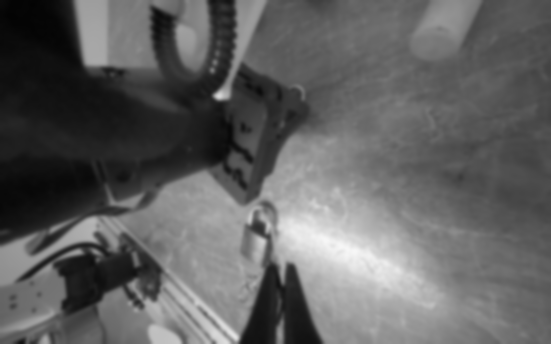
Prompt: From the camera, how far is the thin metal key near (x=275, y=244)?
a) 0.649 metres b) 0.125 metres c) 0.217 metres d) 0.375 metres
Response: c)

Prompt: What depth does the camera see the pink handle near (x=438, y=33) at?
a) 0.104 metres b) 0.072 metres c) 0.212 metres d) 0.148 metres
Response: a)

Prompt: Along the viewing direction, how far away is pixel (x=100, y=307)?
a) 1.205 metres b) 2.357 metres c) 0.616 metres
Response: c)

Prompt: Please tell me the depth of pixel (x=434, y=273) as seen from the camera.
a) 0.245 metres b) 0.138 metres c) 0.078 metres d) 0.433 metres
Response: b)

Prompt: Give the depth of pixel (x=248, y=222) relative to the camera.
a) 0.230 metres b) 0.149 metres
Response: a)

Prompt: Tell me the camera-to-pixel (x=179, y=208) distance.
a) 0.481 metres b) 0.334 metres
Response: b)

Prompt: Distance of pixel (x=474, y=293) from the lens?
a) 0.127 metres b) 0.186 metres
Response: a)

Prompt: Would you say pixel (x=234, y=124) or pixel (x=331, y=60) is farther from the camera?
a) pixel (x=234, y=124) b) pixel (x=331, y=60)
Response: b)

